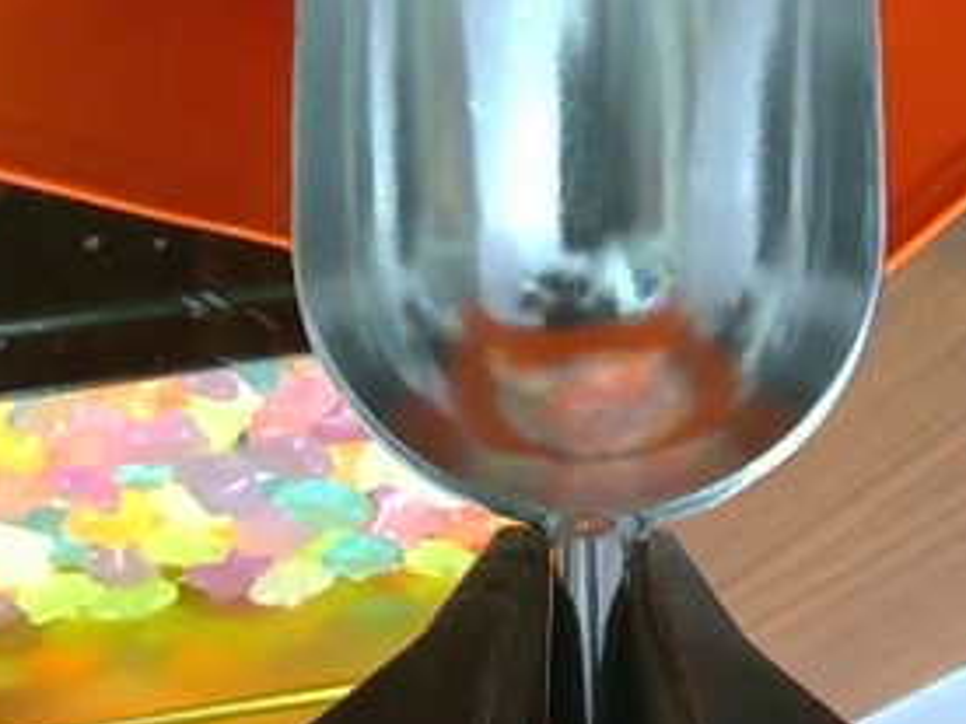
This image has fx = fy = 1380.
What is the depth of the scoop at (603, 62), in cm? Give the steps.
Actual span ≈ 4.9 cm
Edge pixels: (299, 62), (876, 62)
Span in pixels = 876 − 299 = 577 px
Distance = focal length × actual span / span in pixels = 1380 × 4.9 / 577 = 11.7 cm
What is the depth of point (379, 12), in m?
0.114
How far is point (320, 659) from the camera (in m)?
0.355
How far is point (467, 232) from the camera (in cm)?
11.4
